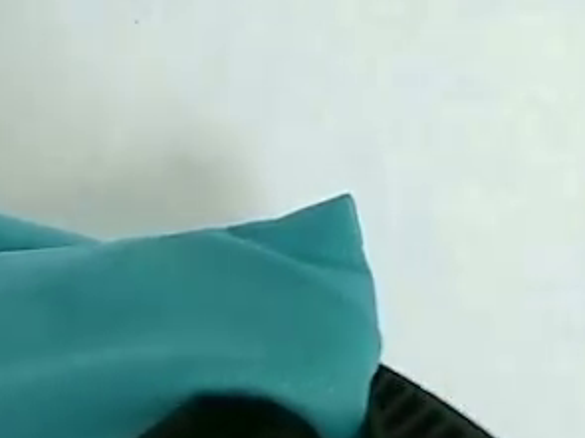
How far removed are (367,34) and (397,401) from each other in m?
0.13

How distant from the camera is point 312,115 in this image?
0.23 meters

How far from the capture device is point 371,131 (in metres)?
0.23

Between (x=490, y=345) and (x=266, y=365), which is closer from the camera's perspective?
(x=266, y=365)

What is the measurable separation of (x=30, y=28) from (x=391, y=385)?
15.0 cm

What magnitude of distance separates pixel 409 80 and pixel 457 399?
0.08 m

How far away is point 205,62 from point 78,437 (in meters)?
0.12

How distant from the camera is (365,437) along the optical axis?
12.7 centimetres

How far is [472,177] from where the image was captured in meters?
0.22

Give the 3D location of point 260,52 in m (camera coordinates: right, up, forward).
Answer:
(-0.008, 0.043, 0.232)

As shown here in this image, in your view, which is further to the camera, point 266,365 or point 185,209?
point 185,209

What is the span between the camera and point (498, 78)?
0.23 metres

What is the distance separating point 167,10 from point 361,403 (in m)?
0.14

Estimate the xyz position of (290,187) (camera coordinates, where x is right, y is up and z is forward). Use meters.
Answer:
(0.000, 0.008, 0.222)

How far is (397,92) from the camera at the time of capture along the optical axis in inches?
8.94

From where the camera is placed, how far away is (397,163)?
0.22 metres

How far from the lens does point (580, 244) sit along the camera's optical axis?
0.21 metres

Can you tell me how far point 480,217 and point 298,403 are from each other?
104mm

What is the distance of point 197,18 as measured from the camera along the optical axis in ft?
0.77

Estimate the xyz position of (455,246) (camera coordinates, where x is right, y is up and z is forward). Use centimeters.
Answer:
(4.0, -0.7, 21.6)
